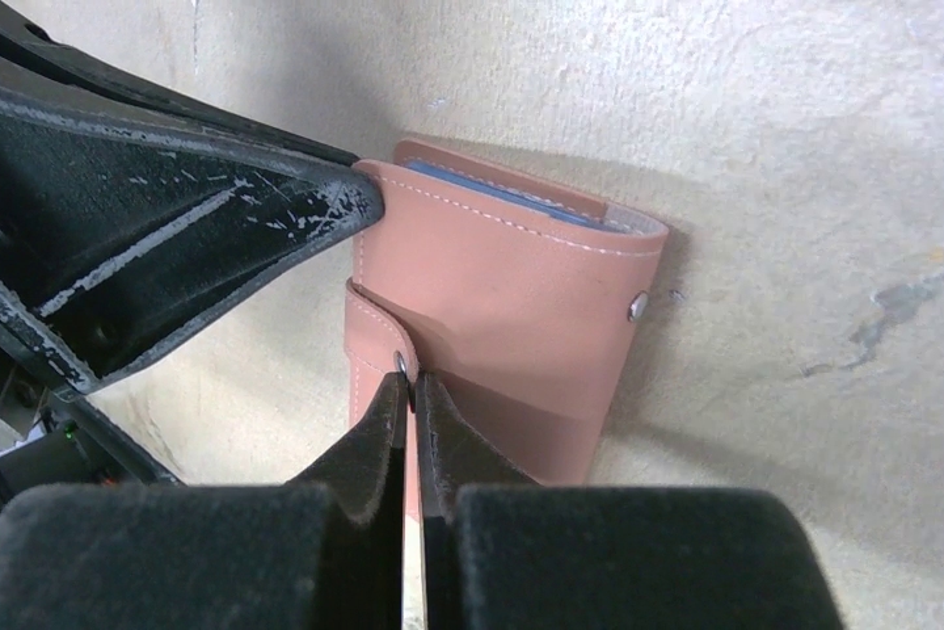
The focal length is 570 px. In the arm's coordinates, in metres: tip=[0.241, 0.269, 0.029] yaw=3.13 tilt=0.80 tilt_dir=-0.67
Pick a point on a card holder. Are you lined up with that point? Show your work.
Card holder: pixel (506, 263)
Spot straight below the gripper: (464, 350)
Gap right in the picture ≈ 0.022 m
Gap up in the picture ≈ 0.036 m
Picture right, in the arm's axes = (cos(yaw), sin(yaw)) = (cos(3.13), sin(3.13)) = (-1.000, 0.012)
Picture up, in the arm's axes = (-sin(yaw), cos(yaw)) = (-0.012, -1.000)
Move = gap right * picture right + gap up * picture up = 0.022 * (-1.000, 0.012) + 0.036 * (-0.012, -1.000) = (-0.022, -0.036) m
New position = tip + move = (0.241, 0.269) + (-0.022, -0.036) = (0.219, 0.233) m
Distance to move = sqrt((-0.022)^2 + (-0.036)^2) = 0.042 m
Lined up (within 0.02 m)? 0.042 >= 0.02, so no
